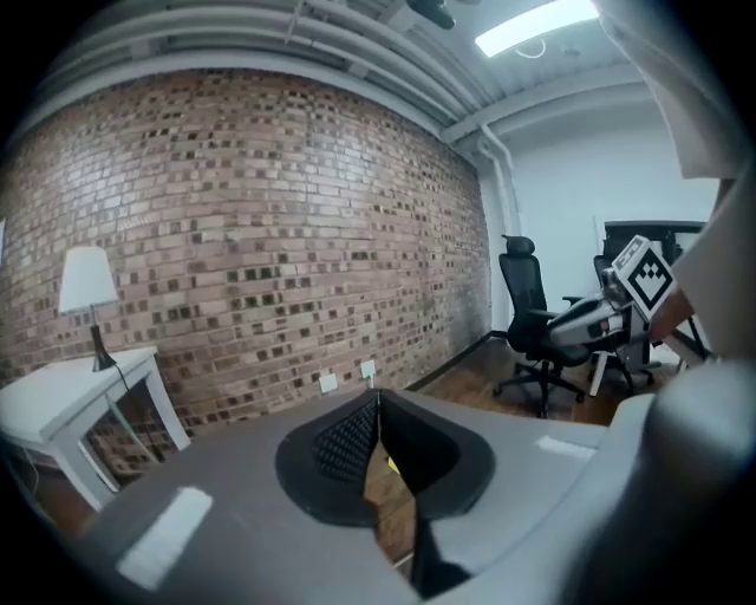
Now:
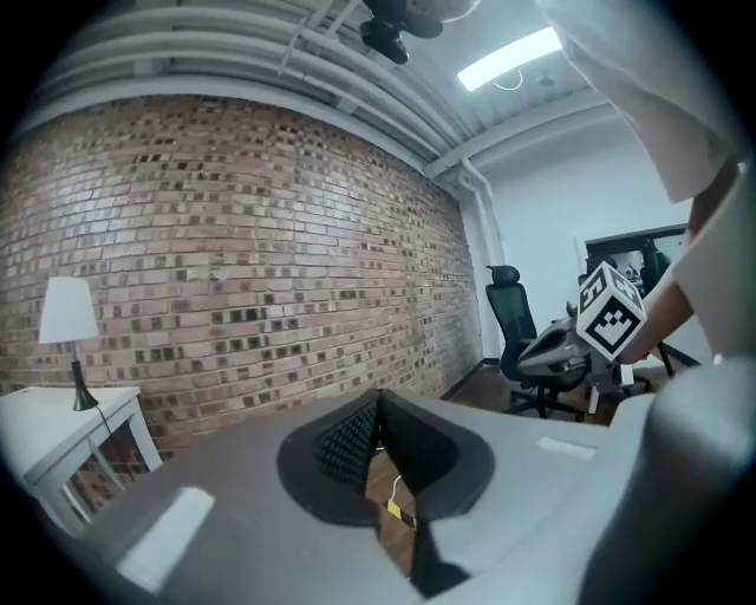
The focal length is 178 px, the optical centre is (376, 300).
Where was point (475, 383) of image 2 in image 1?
[481, 353]
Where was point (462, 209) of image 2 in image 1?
[479, 177]
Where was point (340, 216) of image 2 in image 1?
[353, 179]
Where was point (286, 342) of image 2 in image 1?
[299, 299]
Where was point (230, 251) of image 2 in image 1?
[244, 212]
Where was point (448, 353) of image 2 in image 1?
[456, 321]
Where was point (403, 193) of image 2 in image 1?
[418, 157]
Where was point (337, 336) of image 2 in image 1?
[348, 295]
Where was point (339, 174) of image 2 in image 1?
[352, 137]
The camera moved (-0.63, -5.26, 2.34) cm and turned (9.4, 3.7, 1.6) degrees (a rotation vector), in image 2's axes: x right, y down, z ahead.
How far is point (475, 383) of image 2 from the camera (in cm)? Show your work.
Same point in image 1: (481, 353)
Lens distortion: too large to triangulate
Estimated depth ≈ 171.3 cm
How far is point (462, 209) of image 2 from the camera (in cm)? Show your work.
Same point in image 1: (479, 177)
Lens distortion: too large to triangulate
Estimated depth ≈ 230.7 cm
